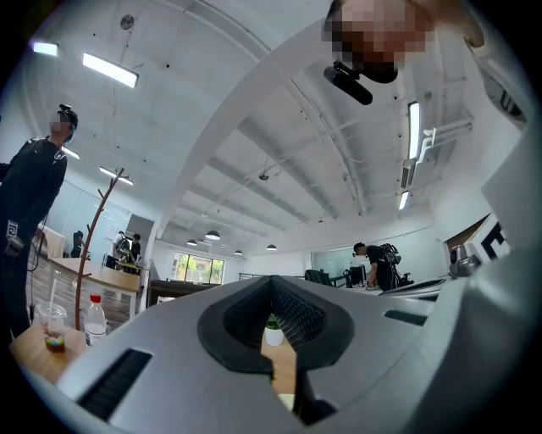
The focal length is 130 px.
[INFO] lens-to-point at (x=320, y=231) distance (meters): 6.06
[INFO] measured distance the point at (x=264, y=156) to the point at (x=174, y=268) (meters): 7.03
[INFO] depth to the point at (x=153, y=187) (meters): 3.86
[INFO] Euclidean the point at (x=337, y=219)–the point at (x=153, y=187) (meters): 7.99
